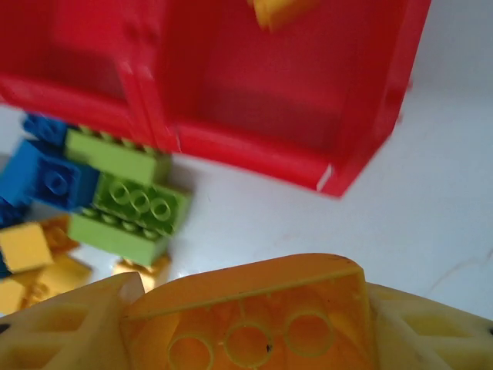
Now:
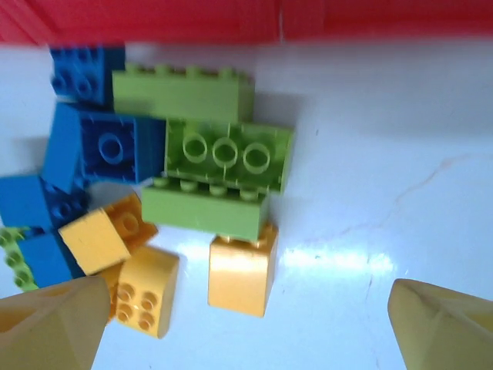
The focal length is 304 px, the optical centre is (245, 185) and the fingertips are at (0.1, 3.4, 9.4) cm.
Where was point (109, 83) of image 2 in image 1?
[65, 136]
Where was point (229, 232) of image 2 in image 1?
[131, 257]
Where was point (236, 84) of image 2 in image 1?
[153, 159]
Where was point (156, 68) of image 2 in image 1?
[104, 136]
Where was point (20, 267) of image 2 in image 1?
out of view
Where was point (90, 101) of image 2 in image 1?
[50, 142]
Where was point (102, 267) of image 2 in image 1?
[26, 267]
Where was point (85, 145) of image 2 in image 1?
[36, 176]
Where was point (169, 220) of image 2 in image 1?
[89, 240]
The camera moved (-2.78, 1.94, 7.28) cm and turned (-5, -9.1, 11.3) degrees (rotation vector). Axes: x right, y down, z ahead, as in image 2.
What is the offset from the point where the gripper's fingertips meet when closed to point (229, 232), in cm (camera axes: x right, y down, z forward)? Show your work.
Same point in image 1: (131, 257)
Lens distortion: small
Without the rotation = (131, 257) rotated by (5, 9.1, -11.3) degrees = (197, 242)
Parallax in x = 197 - 229 = -32 px
Pixels from centre = 197 - 245 = -48 px
Depth = (focal length * move right - pixels from centre * move ahead) / parallax = (304 * (-2.78) - (-48) * 7.28) / (-32) = (-845.12 - (-349.44)) / (-32) = -495.68 / (-32) = 15.5 cm
Right of the camera = (x - centre x) * depth / focal length = (229 - 245) * 15.5 / 304 = -0.8 cm
Down from the camera = (y - centre y) * depth / focal length = (232 - 185) * 15.5 / 304 = 2.4 cm
From the fingertips = (right, down, depth) - fingertips = (-0.8, 2.4, 15.5) - (0.1, 3.4, 9.4) = (-0.9, -1.0, 6.1) cm
Between the fingers? no
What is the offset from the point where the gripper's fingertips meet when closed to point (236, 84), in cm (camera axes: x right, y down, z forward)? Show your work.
Same point in image 1: (153, 159)
Lens distortion: small
Without the rotation = (153, 159) rotated by (5, 9.1, -11.3) degrees = (197, 147)
Parallax in y = 147 - 84 = 63 px
Pixels from centre = 147 - 185 = -38 px
Depth = (focal length * move down - pixels from centre * move ahead) / parallax = (304 * 1.94 - (-38) * 7.28) / 63 = (589.76 - (-276.64)) / 63 = 866.4 / 63 = 13.8 cm
Right of the camera = (x - centre x) * depth / focal length = (236 - 245) * 13.8 / 304 = -0.4 cm
Down from the camera = (y - centre y) * depth / focal length = (84 - 185) * 13.8 / 304 = -4.6 cm
From the fingertips = (right, down, depth) - fingertips = (-0.4, -4.6, 13.8) - (0.1, 3.4, 9.4) = (-0.5, -8.0, 4.4) cm
Between the fingers? no
